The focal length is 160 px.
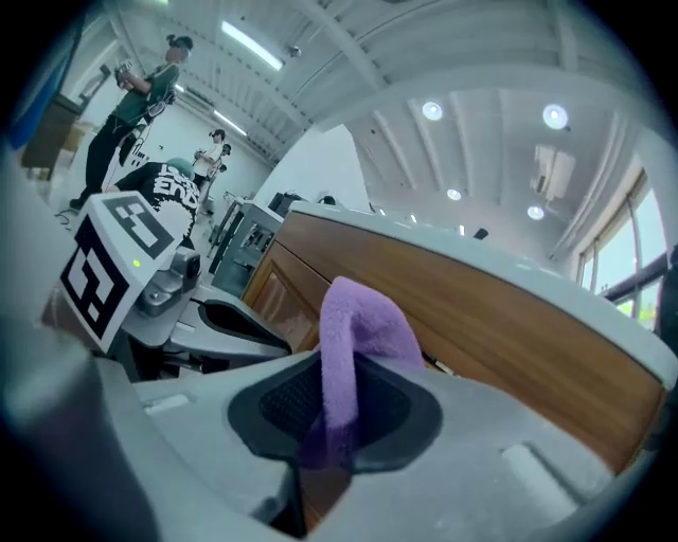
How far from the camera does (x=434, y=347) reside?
98 millimetres

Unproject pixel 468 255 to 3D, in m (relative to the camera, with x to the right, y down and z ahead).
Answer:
(0.099, -0.013, 0.105)

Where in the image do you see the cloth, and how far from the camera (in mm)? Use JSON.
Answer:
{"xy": [355, 340], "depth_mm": 91}

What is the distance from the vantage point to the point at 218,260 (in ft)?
4.478

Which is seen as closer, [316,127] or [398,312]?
[398,312]

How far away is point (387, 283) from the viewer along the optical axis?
5.54 inches

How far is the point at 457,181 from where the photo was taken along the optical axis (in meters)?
5.171

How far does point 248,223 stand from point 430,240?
102.9cm

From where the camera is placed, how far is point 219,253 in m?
1.358

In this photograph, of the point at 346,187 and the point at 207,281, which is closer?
the point at 207,281

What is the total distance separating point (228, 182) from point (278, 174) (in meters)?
2.991

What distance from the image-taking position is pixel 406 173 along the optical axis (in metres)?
6.311

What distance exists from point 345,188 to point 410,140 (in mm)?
3672

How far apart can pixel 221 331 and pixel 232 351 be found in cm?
2.0

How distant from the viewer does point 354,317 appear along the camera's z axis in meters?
0.091

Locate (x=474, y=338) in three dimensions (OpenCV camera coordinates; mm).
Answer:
(89, 45, 85)

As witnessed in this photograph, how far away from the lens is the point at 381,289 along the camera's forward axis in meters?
0.141

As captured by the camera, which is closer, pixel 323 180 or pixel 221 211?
pixel 221 211
